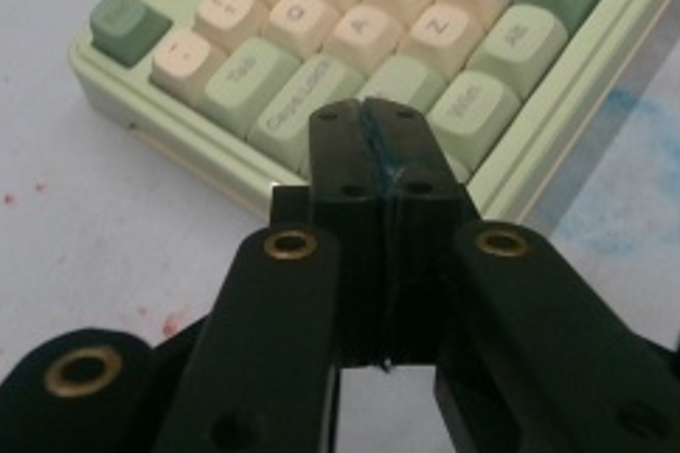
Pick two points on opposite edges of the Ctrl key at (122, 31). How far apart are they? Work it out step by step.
Actual size ≈ 1.9 cm
Edges: (107, 55), (143, 1)
Size in pixels = √((143 − 107)² + (55 − 1)²) = 65 px
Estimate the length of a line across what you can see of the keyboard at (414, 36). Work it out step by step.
Actual size ≈ 16.7 cm
Edges: (77, 36), (644, 36)
Size in pixels = 644 − 77 = 567 px
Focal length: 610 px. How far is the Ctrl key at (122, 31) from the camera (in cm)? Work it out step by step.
Depth = focal length × actual size ÷ size in pixels = 610 × 1.9 ÷ 65 = 17.8 cm
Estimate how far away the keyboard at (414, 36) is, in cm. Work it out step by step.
Depth = focal length × actual size ÷ size in pixels = 610 × 16.7 ÷ 567 = 18.0 cm
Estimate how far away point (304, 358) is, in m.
0.060
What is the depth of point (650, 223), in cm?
15.3
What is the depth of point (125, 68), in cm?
18.2
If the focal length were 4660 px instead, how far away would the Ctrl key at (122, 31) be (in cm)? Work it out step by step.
Depth = focal length × actual size ÷ size in pixels = 4660 × 1.9 ÷ 65 = 136.2 cm
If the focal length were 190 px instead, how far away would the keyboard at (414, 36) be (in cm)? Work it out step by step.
Depth = focal length × actual size ÷ size in pixels = 190 × 16.7 ÷ 567 = 5.6 cm
